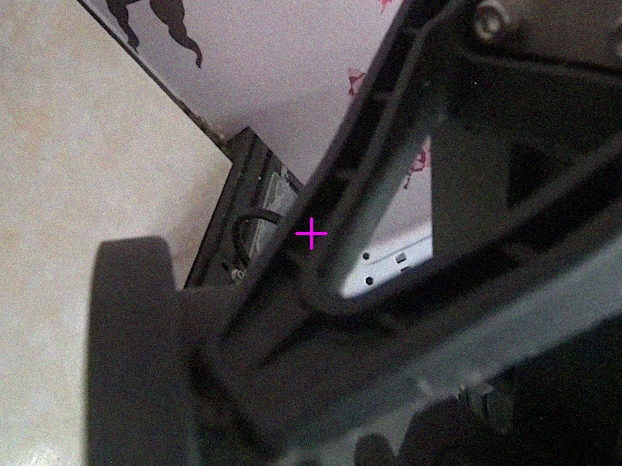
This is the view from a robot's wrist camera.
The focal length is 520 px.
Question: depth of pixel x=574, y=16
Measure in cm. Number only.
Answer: 7.9

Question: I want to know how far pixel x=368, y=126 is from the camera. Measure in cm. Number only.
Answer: 7.7

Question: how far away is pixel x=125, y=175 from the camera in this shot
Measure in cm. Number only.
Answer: 51.0

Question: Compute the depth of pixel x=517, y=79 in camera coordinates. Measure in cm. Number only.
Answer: 8.5

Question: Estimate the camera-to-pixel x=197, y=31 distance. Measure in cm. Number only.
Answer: 63.9

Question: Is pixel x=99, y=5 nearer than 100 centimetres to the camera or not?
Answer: Yep.

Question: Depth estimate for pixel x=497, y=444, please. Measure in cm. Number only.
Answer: 14.2

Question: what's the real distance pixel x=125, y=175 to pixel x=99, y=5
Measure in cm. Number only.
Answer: 26.2

